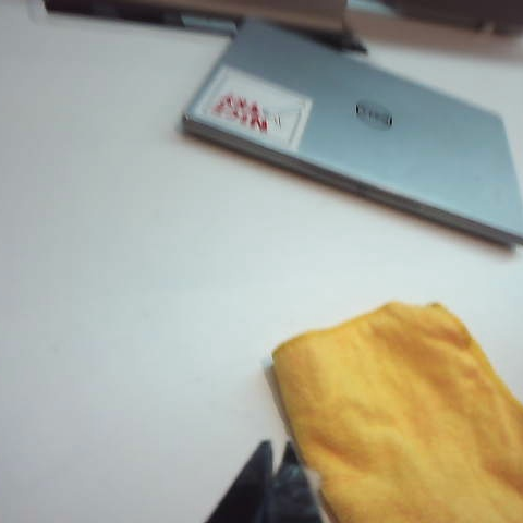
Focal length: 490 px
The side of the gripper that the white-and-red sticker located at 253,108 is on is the left.
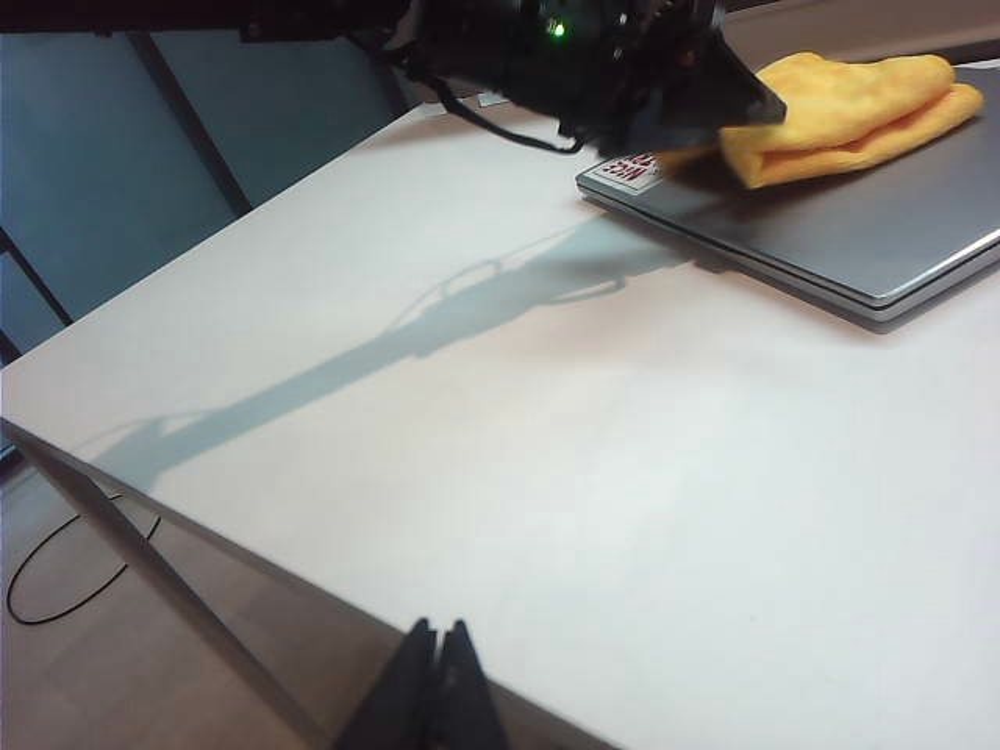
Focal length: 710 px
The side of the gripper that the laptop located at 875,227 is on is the right.
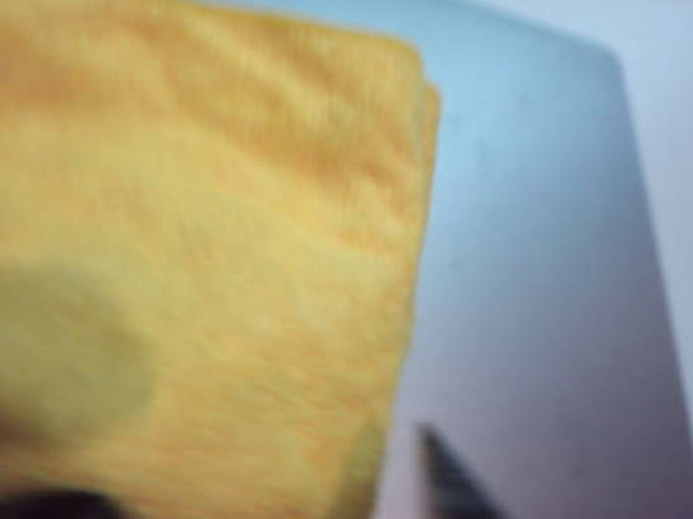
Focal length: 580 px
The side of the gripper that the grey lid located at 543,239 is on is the right.
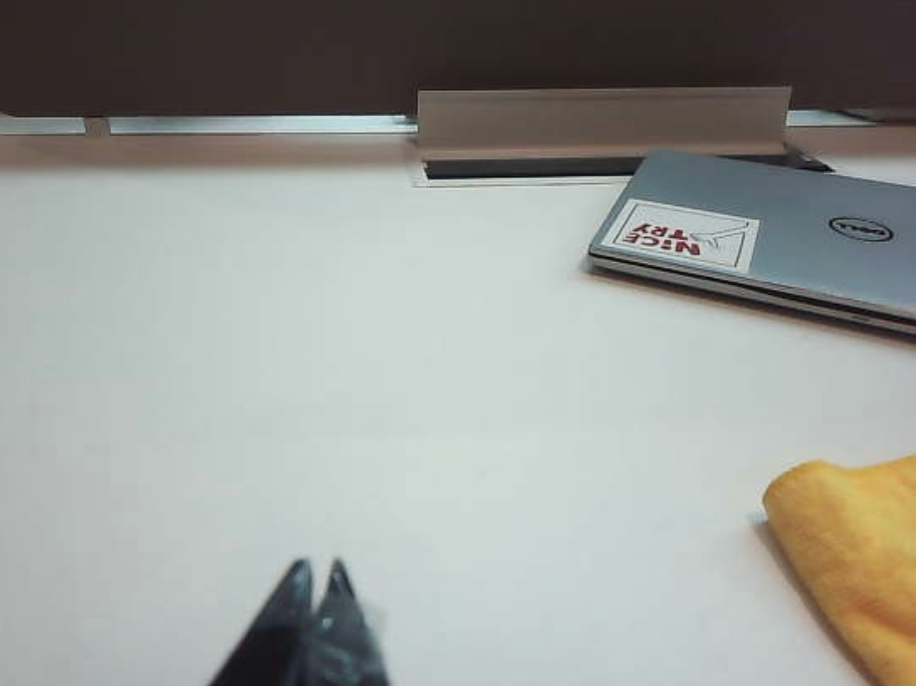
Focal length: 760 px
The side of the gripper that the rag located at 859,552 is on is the right.
